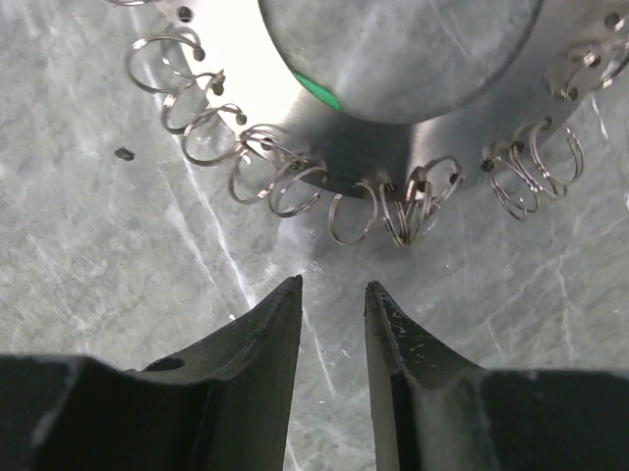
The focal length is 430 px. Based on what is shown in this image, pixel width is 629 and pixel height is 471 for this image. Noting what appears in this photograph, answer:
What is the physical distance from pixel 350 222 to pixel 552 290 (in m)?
0.09

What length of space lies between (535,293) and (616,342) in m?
0.04

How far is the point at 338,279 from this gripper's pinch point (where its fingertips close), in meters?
0.02

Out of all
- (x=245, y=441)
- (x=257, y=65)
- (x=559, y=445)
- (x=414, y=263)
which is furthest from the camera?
(x=414, y=263)

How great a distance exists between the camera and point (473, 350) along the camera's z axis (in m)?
0.17

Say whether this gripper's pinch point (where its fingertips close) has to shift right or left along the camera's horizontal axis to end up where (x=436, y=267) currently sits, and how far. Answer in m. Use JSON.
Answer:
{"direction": "right", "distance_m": 0.041}

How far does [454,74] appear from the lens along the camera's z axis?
0.14 m

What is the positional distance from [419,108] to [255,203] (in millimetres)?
68

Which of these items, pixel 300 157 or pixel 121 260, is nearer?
pixel 300 157

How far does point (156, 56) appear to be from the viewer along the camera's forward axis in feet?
0.47

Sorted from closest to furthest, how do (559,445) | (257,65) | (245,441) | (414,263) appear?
(559,445) → (245,441) → (257,65) → (414,263)

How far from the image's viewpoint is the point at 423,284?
0.17 m

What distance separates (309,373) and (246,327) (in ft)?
0.32

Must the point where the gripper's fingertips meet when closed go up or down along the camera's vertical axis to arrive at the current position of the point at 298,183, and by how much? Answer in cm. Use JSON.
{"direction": "up", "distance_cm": 3.7}

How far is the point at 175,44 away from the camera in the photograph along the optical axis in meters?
0.14

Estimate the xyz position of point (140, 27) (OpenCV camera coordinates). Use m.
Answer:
(-0.055, -0.066, 0.140)

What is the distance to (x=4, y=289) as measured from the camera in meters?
0.19

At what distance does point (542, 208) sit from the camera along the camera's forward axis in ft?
0.49

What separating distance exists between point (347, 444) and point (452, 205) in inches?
5.04

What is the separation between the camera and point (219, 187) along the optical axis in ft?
0.52

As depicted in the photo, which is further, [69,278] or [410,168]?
[69,278]

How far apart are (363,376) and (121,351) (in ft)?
0.35

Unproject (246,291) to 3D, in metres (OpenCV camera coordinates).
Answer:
(-0.027, 0.023, 0.175)

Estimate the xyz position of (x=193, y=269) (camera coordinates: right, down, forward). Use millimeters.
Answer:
(-48, 13, 173)

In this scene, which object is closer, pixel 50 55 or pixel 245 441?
pixel 245 441

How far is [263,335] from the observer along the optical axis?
9.4 cm

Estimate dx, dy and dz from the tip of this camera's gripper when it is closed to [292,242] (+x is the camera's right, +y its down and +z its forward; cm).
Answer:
(-1.5, -1.6, 1.5)
